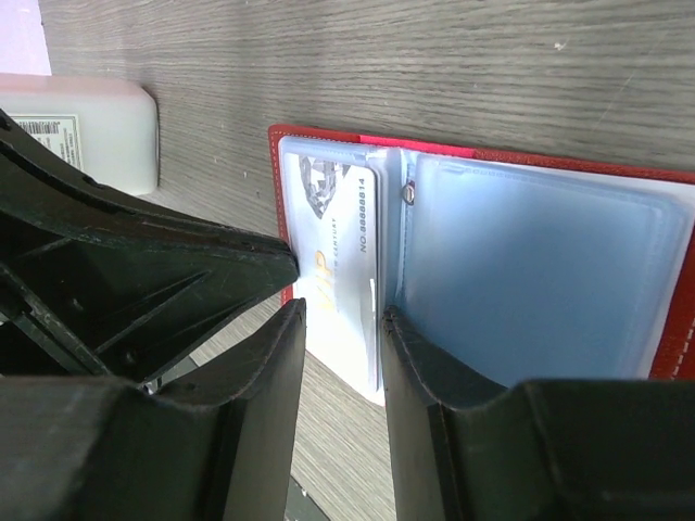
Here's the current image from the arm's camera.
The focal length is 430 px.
Which of these two is further from the camera: the spot at pixel column 652, row 118, the spot at pixel column 475, row 272? Tell me briefly.
Looks like the spot at pixel column 475, row 272.
Going by depth from the camera, is the spot at pixel column 561, row 271 the nearer one relative to the spot at pixel column 116, row 37?
yes
Estimate how far from the lens the spot at pixel column 466, row 50 is. Tell me briefly.
That's 11.5 cm.
Q: distance between the spot at pixel column 561, row 271 and the spot at pixel column 652, row 118? Tell me briefly.
3.7 cm
For this image, is the spot at pixel column 570, row 284 less than 20 cm away from the camera?
yes
Please give distance of the spot at pixel column 116, row 37 from the spot at pixel column 475, row 272. Tell me briefly.
That's roughly 34.8 cm.
i need the depth for the spot at pixel column 557, row 109
Tell me briefly.
About 10.0 cm.
How far do you reckon the spot at pixel column 570, row 284 is from the spot at pixel column 557, row 109? Tell me briefly.
I get 4.2 cm.
